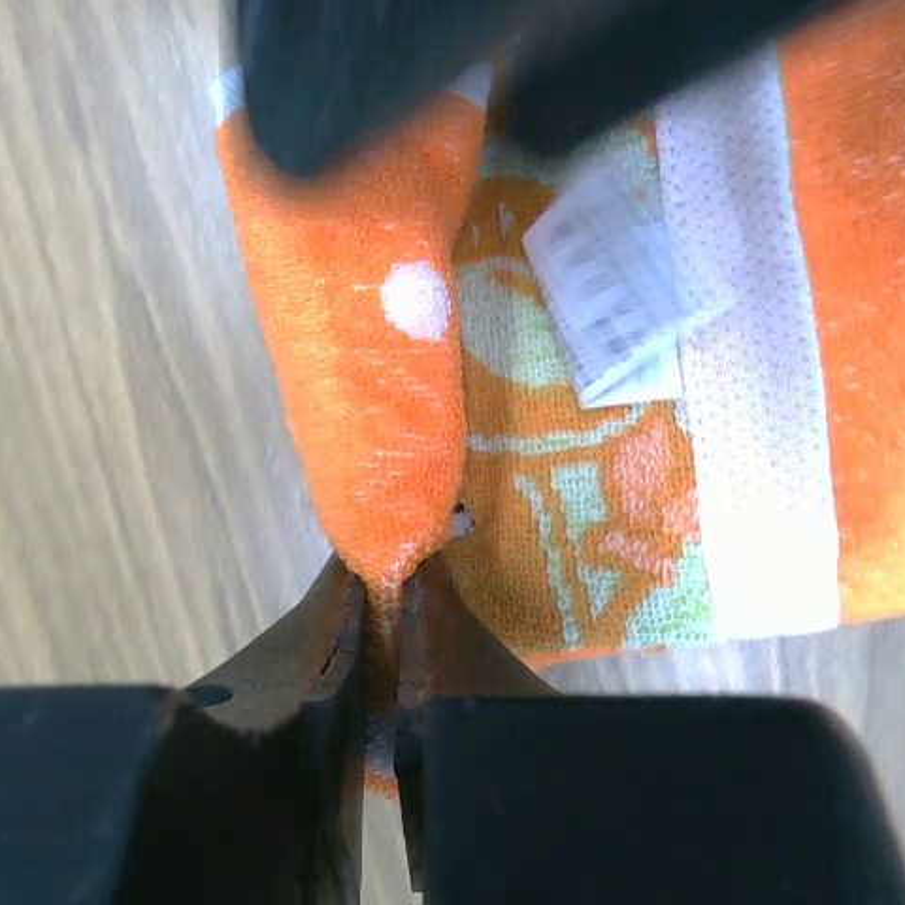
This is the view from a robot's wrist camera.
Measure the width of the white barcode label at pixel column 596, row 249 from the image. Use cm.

about 2.2 cm

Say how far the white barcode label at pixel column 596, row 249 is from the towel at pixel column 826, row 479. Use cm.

about 5.8 cm

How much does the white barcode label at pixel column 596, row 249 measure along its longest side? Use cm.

about 4.0 cm

